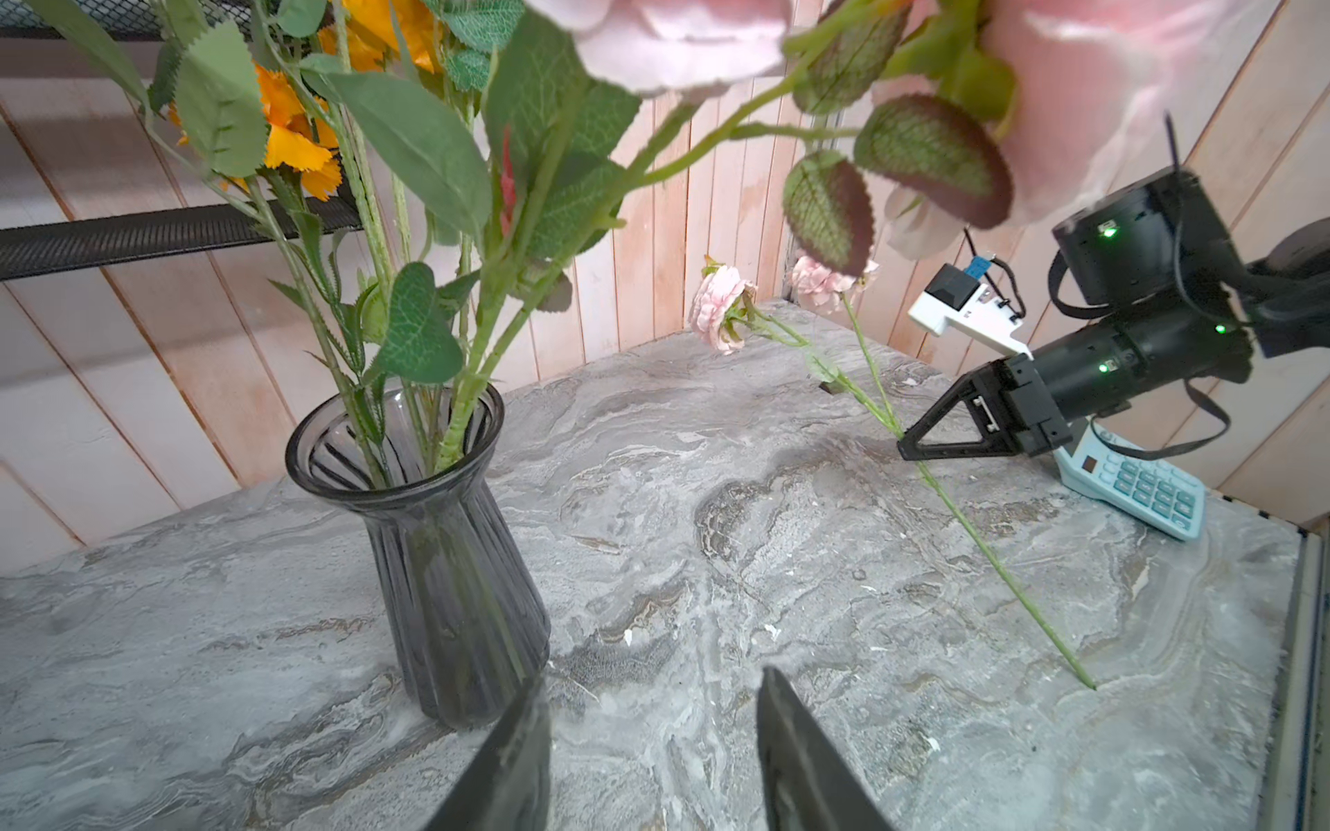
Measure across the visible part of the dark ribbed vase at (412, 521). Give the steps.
Real size ≈ 21.5 cm
Endpoints: (385, 393), (457, 728)
Apparent size = √((457 − 385)² + (728 − 393)²) = 343 px
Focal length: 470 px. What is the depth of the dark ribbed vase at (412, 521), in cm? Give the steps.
Depth = focal length × real size ÷ apparent size = 470 × 21.5 ÷ 343 = 29.5 cm
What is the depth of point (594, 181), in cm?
12.4
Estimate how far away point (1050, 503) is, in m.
0.49
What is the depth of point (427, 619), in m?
0.27
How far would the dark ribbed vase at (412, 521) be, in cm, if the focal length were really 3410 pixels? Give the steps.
Depth = focal length × real size ÷ apparent size = 3410 × 21.5 ÷ 343 = 213.7 cm
